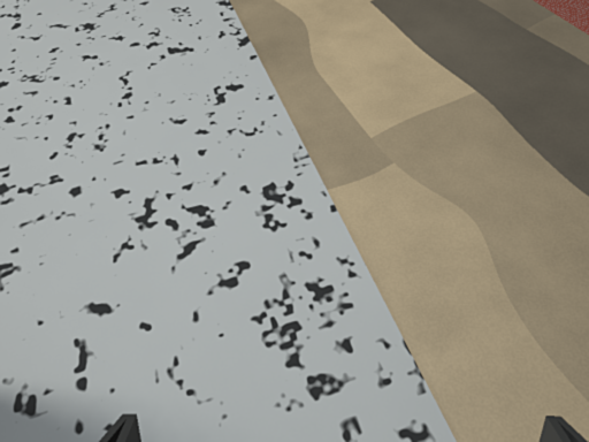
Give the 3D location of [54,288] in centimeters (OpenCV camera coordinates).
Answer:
(-8.8, 2.5, 17.6)

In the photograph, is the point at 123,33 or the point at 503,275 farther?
the point at 123,33

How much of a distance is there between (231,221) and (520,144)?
0.423 feet

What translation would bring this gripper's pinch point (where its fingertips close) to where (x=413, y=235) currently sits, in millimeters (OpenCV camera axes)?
(34, -47, 66)

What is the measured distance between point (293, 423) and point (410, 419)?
3.4 cm

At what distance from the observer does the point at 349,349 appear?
15.5 centimetres

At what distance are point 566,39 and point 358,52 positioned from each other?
111 millimetres

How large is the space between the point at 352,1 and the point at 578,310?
22.0 cm

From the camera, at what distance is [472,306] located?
0.162 m

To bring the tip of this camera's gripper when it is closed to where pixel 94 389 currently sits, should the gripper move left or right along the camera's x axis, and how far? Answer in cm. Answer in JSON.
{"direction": "left", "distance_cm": 7.4}

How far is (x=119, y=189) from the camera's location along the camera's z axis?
20.5 centimetres

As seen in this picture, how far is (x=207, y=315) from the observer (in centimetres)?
16.5

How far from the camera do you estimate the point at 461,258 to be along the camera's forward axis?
0.174 meters

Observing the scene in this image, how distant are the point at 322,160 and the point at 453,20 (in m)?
0.135

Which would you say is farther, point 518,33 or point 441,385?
point 518,33

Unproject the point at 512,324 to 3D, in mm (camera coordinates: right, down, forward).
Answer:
(71, 34, 157)

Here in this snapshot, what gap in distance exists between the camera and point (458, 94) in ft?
0.761

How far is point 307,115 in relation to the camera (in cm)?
22.9

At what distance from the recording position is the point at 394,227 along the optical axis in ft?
0.606

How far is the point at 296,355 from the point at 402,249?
2.22 inches

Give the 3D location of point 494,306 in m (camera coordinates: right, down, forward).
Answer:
(0.067, 0.029, 0.161)

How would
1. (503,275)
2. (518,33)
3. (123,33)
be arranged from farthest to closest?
(123,33) > (518,33) > (503,275)

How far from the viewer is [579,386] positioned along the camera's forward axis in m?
0.144

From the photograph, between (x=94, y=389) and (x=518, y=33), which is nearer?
(x=94, y=389)

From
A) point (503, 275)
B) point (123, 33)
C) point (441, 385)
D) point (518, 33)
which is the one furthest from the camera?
point (123, 33)

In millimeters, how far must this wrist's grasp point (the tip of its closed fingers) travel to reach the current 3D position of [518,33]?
240
